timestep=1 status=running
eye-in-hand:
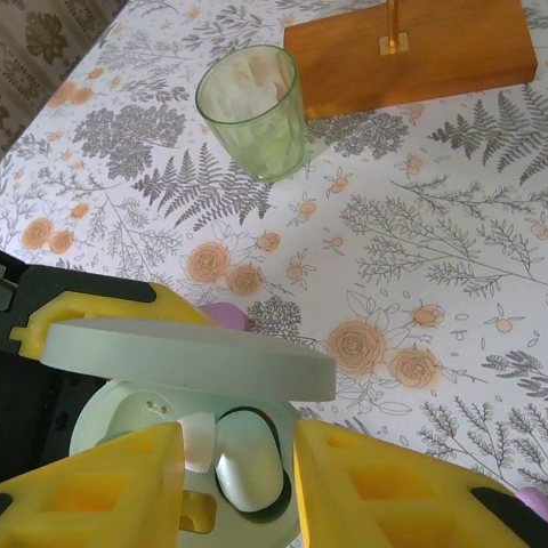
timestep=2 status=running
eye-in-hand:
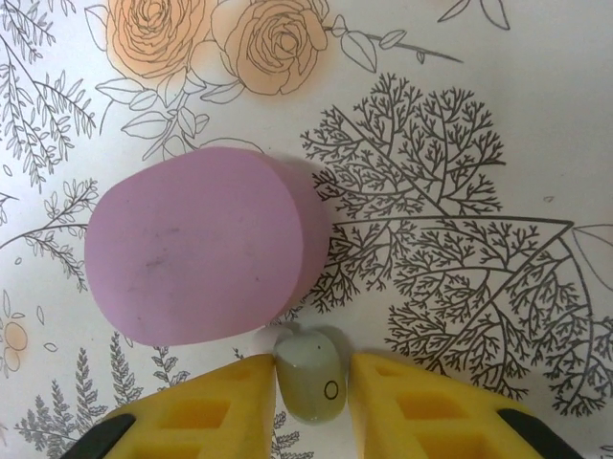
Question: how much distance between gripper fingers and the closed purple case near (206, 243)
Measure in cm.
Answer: 4.3 centimeters

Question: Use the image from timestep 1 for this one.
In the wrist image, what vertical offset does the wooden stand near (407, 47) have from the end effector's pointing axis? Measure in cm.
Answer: Up: 8.8 centimeters

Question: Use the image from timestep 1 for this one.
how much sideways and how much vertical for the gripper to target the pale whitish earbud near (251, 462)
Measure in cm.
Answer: Right: 0.4 centimeters, down: 2.7 centimeters

